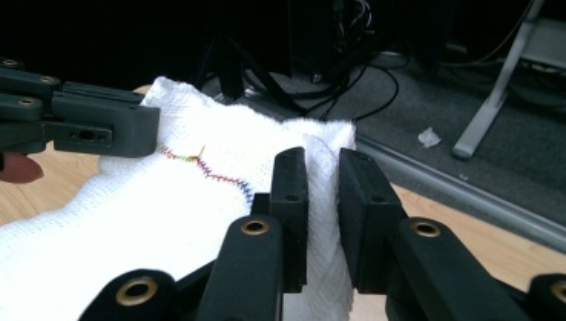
(1) depth check: the point at (x=419, y=28) vs the point at (x=361, y=68), which is farther
Use a full sentence.
Solution: When the point at (x=419, y=28) and the point at (x=361, y=68) are compared by camera distance, the farther is the point at (x=361, y=68).
(2) Would you say the point at (x=562, y=83) sits under 87 cm away from the camera? Write 1 for yes and 0 for no.
Solution: 0
(3) Which has the larger distance to the camera, the point at (x=267, y=143) or the point at (x=367, y=291)? Use a full sentence.
Solution: Of the two, the point at (x=267, y=143) and the point at (x=367, y=291), the farther is the point at (x=267, y=143).
(4) What's the camera depth reading for the point at (x=330, y=54)? Use a full sentence.
Solution: From the viewpoint of this photo, the point at (x=330, y=54) is 149 cm away.
(5) If I drew a straight line from the point at (x=562, y=83) to the point at (x=141, y=122), how long would it be? Use a full sentence.
Solution: The point at (x=562, y=83) and the point at (x=141, y=122) sit about 193 cm from each other.
(6) Say the depth of the point at (x=141, y=122). Use a full sentence.
Solution: From where the picture was taken, the point at (x=141, y=122) is about 14 cm away.
(7) What is the direct line distance between the point at (x=361, y=68) and the point at (x=267, y=143)? Use a full sentence.
Solution: The point at (x=361, y=68) and the point at (x=267, y=143) are 168 cm apart.
